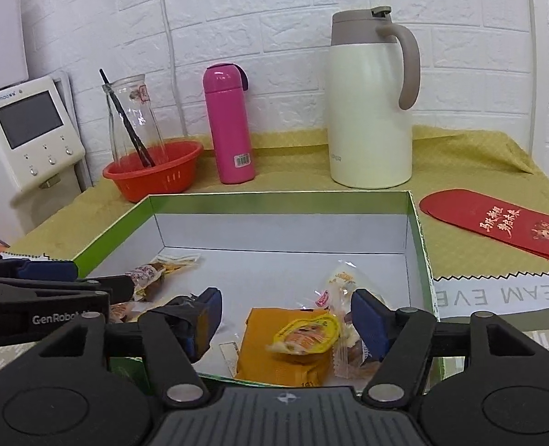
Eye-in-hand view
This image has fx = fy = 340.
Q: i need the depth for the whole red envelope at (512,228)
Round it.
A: 33 centimeters
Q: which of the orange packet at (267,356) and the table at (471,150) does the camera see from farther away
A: the table
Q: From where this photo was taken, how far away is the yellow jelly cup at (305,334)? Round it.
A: 19 centimeters
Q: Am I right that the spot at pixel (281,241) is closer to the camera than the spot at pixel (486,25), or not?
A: yes
